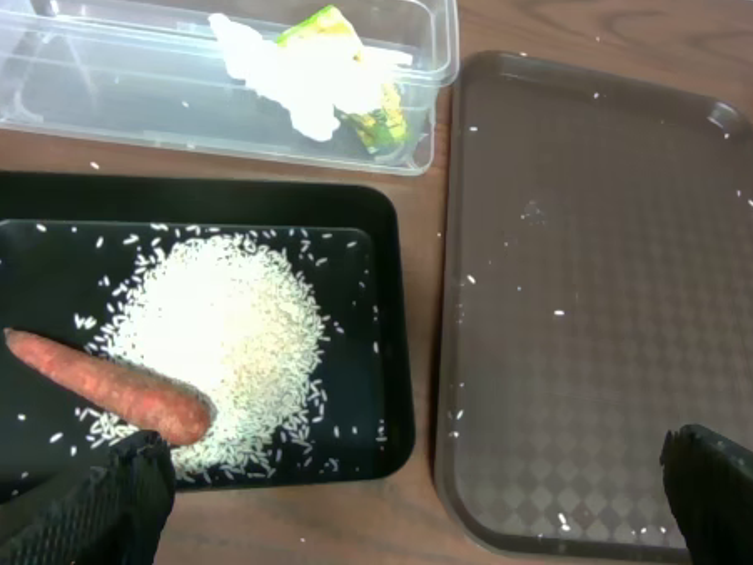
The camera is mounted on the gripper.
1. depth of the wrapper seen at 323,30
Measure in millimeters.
416 millimeters
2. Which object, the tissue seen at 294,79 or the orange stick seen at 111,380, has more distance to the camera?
the tissue
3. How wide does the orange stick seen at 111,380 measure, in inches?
1.0 inches
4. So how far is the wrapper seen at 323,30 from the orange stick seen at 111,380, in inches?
11.3 inches
